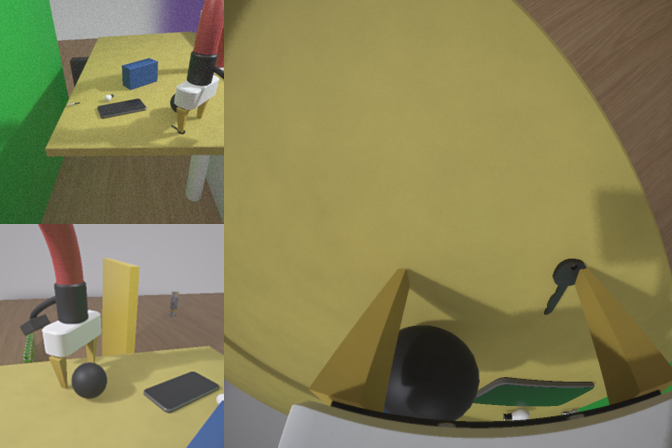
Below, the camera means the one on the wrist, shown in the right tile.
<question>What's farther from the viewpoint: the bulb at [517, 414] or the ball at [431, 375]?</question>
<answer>The bulb</answer>
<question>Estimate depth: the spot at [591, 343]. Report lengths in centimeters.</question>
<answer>17.0 cm</answer>
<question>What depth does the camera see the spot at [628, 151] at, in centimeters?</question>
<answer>82.6 cm</answer>
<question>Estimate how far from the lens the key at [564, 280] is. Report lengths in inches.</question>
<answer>4.9 in</answer>
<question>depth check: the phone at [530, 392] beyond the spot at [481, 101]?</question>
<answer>Yes</answer>
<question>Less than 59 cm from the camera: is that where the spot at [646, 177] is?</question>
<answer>No</answer>
